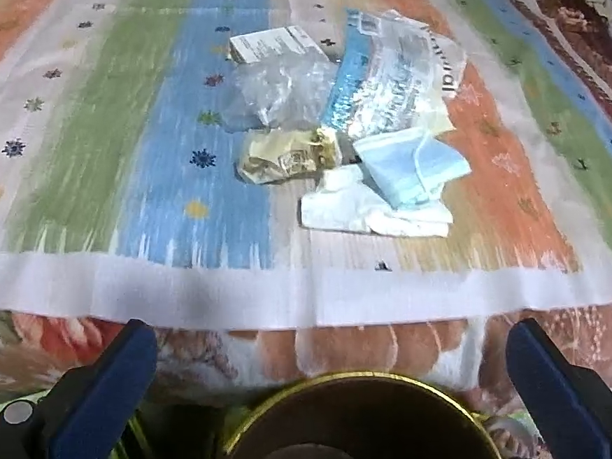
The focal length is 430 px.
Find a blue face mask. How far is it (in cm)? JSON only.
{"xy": [408, 165], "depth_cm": 35.2}
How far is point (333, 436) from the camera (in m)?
0.47
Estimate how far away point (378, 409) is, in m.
0.38
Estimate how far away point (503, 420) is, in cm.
54.1
